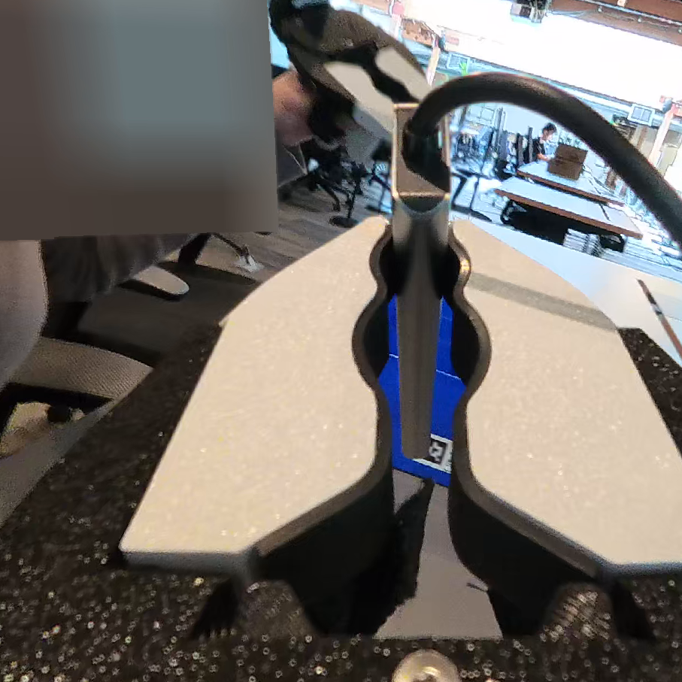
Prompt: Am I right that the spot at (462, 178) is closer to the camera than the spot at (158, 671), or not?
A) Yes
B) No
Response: B) No

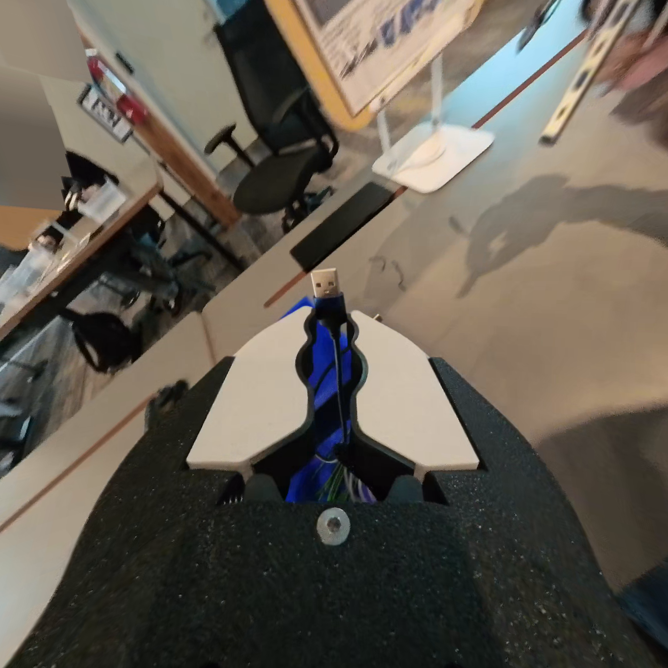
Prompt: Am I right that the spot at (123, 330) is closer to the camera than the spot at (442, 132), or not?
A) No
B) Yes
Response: A) No

